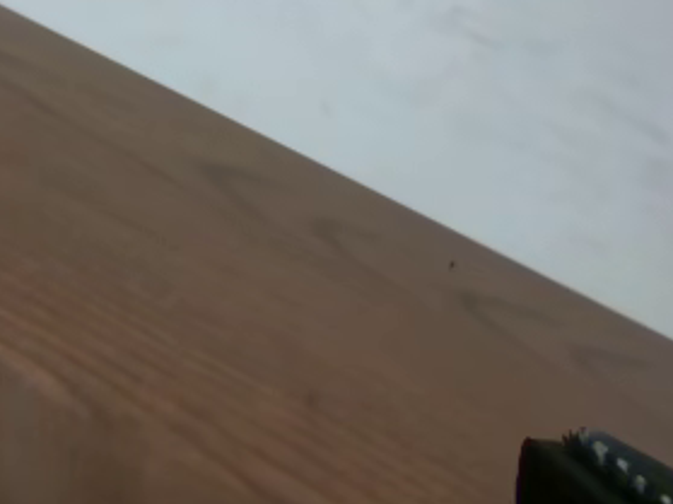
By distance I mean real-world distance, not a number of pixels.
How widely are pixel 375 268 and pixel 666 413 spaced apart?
22.1 centimetres

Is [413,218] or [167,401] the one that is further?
[413,218]

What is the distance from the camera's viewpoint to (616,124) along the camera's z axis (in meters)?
0.615

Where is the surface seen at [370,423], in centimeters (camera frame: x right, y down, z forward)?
(1.4, 8.4, 40.3)

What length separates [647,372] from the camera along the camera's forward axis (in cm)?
62.0

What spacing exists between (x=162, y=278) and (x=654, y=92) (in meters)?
0.392

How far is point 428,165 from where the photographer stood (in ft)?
2.079

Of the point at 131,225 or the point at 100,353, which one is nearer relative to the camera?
the point at 100,353

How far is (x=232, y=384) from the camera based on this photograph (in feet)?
1.218

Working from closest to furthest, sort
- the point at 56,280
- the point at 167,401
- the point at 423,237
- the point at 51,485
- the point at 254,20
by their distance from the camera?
the point at 51,485
the point at 167,401
the point at 56,280
the point at 254,20
the point at 423,237

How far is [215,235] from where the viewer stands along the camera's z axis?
1.532 feet

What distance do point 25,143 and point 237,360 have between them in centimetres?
18.6

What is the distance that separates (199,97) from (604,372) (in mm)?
353

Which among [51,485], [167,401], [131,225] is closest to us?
[51,485]

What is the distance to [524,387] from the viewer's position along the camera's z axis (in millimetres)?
511

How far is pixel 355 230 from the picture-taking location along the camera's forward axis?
22.35 inches

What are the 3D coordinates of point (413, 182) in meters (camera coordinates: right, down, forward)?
(0.057, -0.056, 0.641)

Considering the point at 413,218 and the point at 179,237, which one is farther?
the point at 413,218

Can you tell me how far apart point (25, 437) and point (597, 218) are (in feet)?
1.623

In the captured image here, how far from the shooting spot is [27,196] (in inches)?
15.74

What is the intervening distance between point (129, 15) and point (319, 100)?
0.160 meters

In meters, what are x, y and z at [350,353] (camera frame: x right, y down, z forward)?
(0.005, 0.055, 0.442)

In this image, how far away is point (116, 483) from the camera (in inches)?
11.49
